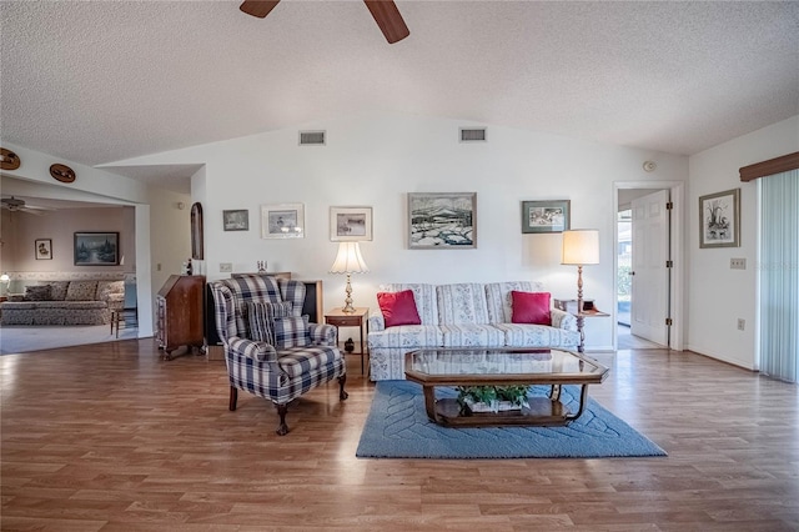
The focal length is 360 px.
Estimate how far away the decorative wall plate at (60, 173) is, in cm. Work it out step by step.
Edges: (48, 169), (76, 177)
Physical size: about 36.0 cm
Apparent size = sqrt((76 - 48)^2 + (177 - 169)^2) = 29 px
Depth = focal length * physical size / apparent size = 360 * 36.0 / 29 = 446.9 cm
